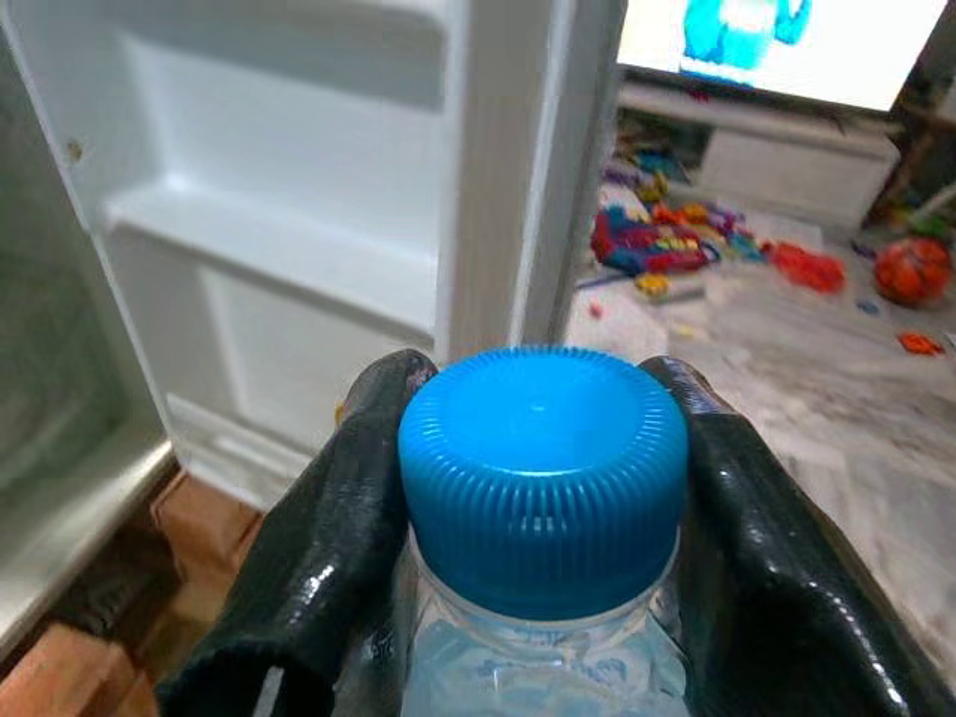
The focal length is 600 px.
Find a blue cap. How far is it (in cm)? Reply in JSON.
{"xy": [542, 456], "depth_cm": 6.3}
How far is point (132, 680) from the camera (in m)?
0.680
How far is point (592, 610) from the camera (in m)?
0.065
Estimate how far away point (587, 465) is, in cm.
6.2
